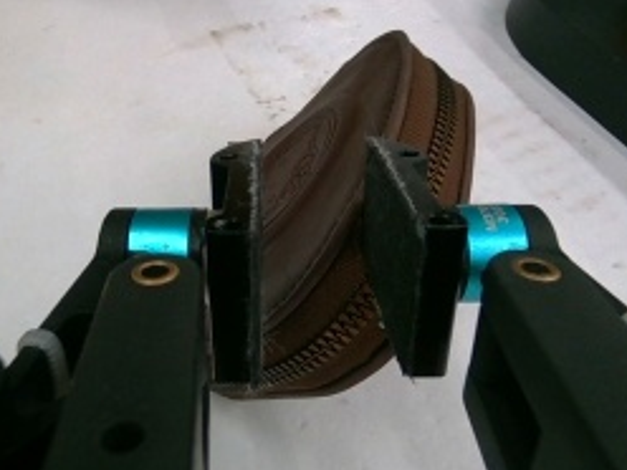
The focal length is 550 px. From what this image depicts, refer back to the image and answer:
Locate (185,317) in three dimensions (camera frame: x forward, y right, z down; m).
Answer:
(0.064, -0.015, 0.010)

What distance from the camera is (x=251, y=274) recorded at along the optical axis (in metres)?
0.08

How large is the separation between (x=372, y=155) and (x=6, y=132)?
18.5cm

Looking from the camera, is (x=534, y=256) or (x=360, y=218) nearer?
(x=534, y=256)

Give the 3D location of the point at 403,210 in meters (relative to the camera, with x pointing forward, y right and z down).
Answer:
(0.088, 0.014, -0.004)

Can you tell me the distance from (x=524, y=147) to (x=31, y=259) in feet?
0.68

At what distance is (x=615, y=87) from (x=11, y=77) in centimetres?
27.6

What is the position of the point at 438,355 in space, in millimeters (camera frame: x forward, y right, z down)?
(90, 20, 19)

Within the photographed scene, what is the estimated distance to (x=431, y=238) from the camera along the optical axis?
8.0 centimetres

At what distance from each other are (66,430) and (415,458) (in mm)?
130

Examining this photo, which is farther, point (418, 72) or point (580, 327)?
point (418, 72)

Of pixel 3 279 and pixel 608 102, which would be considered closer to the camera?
pixel 3 279

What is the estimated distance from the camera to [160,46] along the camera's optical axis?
0.27 metres

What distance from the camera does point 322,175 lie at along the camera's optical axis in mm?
136

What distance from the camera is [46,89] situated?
243 millimetres

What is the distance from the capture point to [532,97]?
10.73 inches

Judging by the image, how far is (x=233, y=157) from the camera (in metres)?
0.10

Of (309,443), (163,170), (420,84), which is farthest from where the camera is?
(163,170)

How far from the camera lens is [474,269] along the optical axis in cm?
8.2

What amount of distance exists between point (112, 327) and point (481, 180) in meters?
0.20

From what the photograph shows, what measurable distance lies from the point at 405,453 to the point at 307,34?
0.21 meters

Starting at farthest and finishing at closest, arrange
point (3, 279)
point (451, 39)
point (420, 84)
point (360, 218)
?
1. point (451, 39)
2. point (3, 279)
3. point (420, 84)
4. point (360, 218)

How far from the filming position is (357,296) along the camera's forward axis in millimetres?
109
